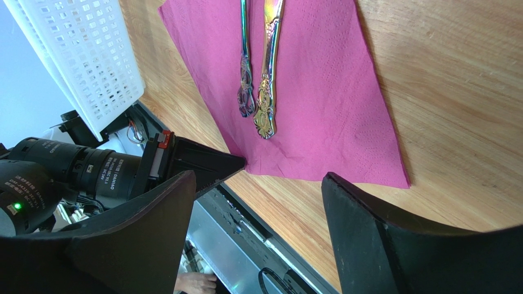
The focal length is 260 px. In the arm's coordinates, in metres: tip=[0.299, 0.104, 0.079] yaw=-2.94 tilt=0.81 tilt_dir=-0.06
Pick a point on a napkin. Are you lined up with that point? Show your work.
Napkin: at (335, 137)
Where the gripper would land if lowered vertically: (326, 126)
Gap right in the picture: about 0.008 m
Gap up in the picture: about -0.006 m
Picture right, in the arm's axes = (cos(yaw), sin(yaw)) = (cos(-2.94), sin(-2.94)) = (-0.980, -0.200)
Picture up, in the arm's axes = (-sin(yaw), cos(yaw)) = (0.200, -0.980)
Move = gap right * picture right + gap up * picture up = 0.008 * (-0.980, -0.200) + (-0.006) * (0.200, -0.980) = (-0.009, 0.004) m
Target = tip + move = (0.299, 0.104) + (-0.009, 0.004) = (0.290, 0.108) m
Length of the move = sqrt((-0.009)^2 + 0.004^2) = 0.010 m
Lined up (within 0.02 m)? 0.010 < 0.02, so yes
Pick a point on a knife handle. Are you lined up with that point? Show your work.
Knife handle: at (266, 113)
Where the gripper would land if lowered vertically: (326, 126)
Gap right in the picture: about -0.057 m
Gap up in the picture: about -0.014 m (measured parallel to the ground, though from here the point appears above the landing spot)
Picture right, in the arm's axes = (cos(yaw), sin(yaw)) = (cos(-2.94), sin(-2.94)) = (-0.980, -0.200)
Picture up, in the arm's axes = (-sin(yaw), cos(yaw)) = (0.200, -0.980)
Move = gap right * picture right + gap up * picture up = -0.057 * (-0.980, -0.200) + (-0.014) * (0.200, -0.980) = (0.053, 0.025) m
Target = tip + move = (0.299, 0.104) + (0.053, 0.025) = (0.352, 0.129) m
Length of the move = sqrt(0.053^2 + 0.025^2) = 0.059 m
Lined up (within 0.02 m)? 0.059 >= 0.02, so no
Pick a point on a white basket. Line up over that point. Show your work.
White basket: at (73, 29)
Where the gripper would land if lowered vertically: (326, 126)
Gap right in the picture: about -0.306 m
Gap up in the picture: about 0.023 m
Picture right, in the arm's axes = (cos(yaw), sin(yaw)) = (cos(-2.94), sin(-2.94)) = (-0.980, -0.200)
Picture up, in the arm's axes = (-sin(yaw), cos(yaw)) = (0.200, -0.980)
Move = gap right * picture right + gap up * picture up = -0.306 * (-0.980, -0.200) + 0.023 * (0.200, -0.980) = (0.304, 0.039) m
Target = tip + move = (0.299, 0.104) + (0.304, 0.039) = (0.603, 0.143) m
Length of the move = sqrt(0.304^2 + 0.039^2) = 0.306 m
Lined up before the move (within 0.02 m)? 0.306 >= 0.02, so no
